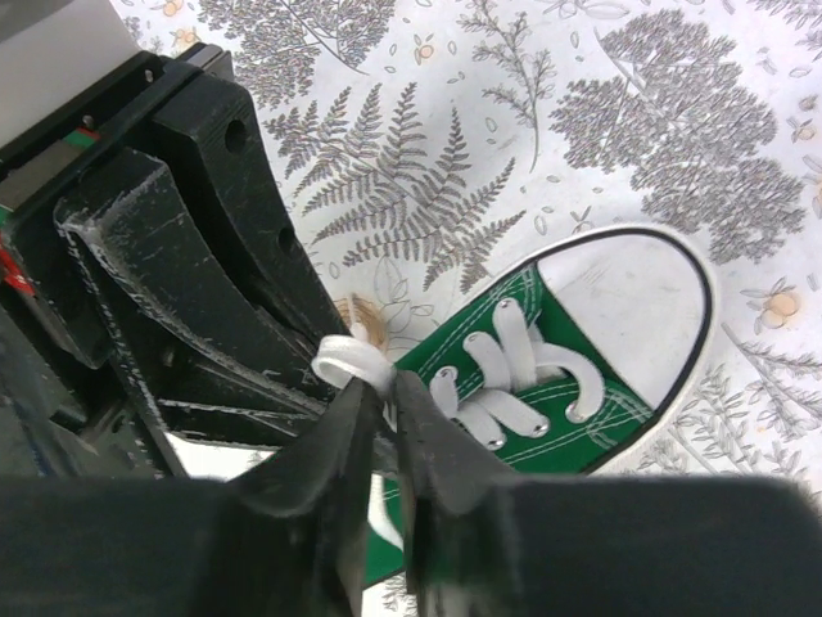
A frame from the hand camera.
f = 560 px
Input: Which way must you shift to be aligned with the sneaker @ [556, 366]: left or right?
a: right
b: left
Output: a: right
